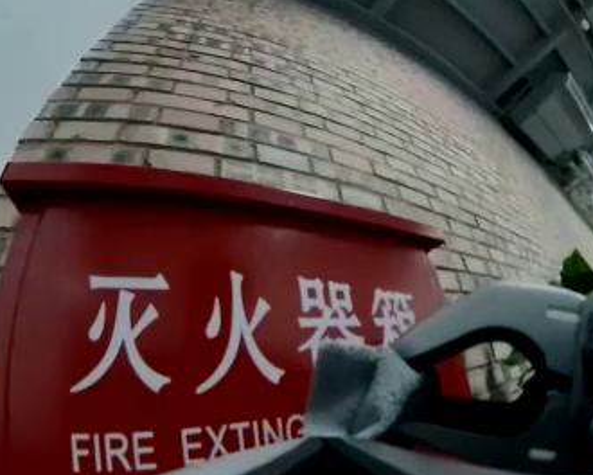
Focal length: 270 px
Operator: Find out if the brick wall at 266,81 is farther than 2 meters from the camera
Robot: Nope
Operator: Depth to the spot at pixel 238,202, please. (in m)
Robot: 0.181 meters
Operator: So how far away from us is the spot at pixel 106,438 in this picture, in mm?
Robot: 87 millimeters
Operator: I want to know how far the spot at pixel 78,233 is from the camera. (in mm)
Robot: 135 millimeters
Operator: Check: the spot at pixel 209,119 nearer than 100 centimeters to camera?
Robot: Yep
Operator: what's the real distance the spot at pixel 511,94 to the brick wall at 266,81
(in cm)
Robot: 286.6 centimeters
